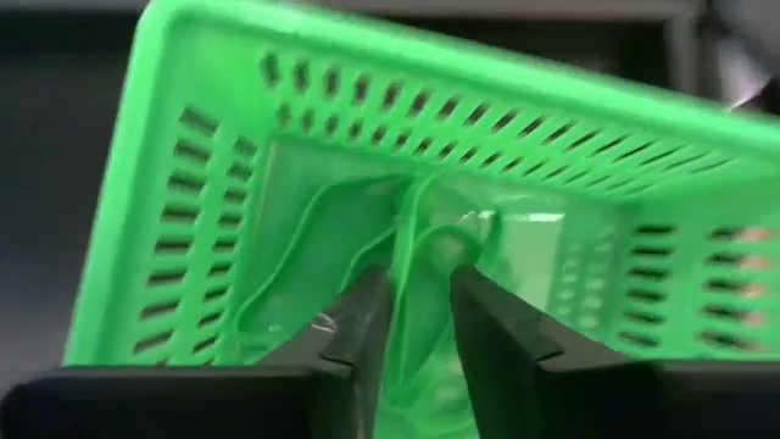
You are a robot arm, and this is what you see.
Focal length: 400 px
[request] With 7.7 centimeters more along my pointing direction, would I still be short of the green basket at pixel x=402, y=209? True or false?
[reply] False
